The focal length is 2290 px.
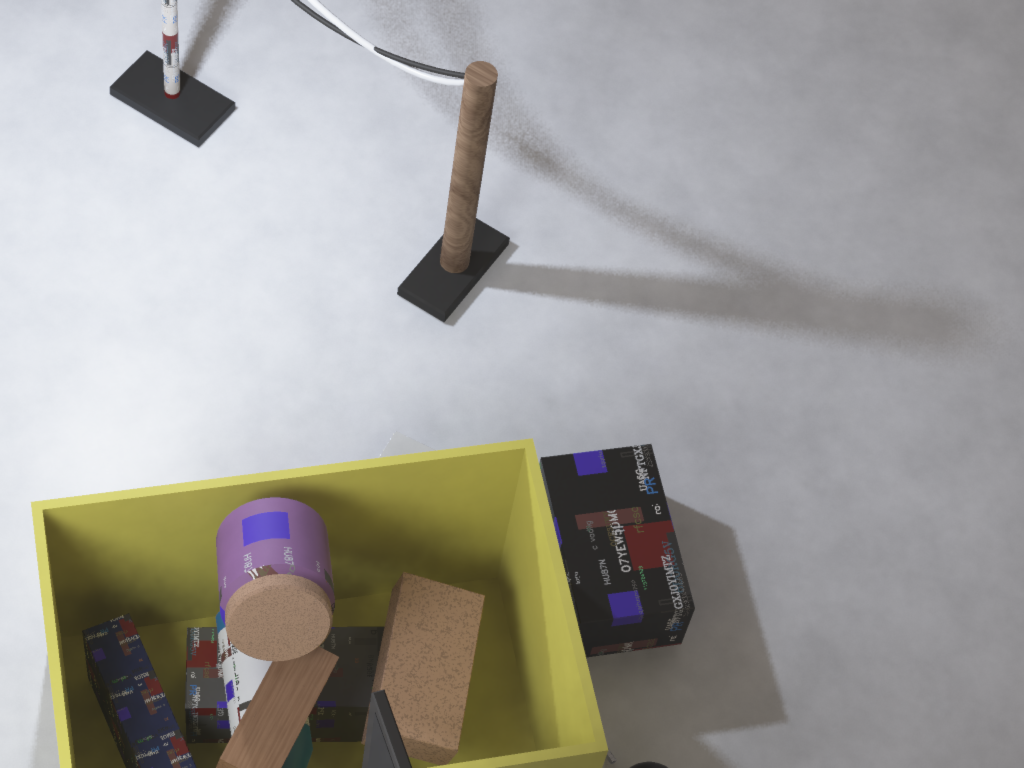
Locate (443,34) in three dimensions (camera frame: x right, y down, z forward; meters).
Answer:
(-0.067, -0.343, 2.248)

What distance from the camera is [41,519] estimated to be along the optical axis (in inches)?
65.98

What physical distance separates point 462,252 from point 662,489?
0.985 ft

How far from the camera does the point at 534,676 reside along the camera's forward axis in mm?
1823

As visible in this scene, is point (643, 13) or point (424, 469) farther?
point (643, 13)

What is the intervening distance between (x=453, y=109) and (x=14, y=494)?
0.576 meters

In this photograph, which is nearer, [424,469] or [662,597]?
[424,469]

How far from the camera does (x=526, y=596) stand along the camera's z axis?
1.816 metres

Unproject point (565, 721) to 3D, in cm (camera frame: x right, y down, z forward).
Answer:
(4.0, 25.4, 172.4)

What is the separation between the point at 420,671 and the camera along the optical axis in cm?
176.0

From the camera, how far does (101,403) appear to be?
1.987m

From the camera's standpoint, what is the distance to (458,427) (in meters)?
2.011

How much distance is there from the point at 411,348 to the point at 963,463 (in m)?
0.505

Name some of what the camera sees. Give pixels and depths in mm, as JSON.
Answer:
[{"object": "jar", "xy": [275, 579], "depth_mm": 1630}]

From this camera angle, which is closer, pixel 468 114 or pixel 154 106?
pixel 468 114

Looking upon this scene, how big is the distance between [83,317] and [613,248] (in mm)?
490

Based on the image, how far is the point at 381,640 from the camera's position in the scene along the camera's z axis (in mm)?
1814

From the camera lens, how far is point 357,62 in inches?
87.32
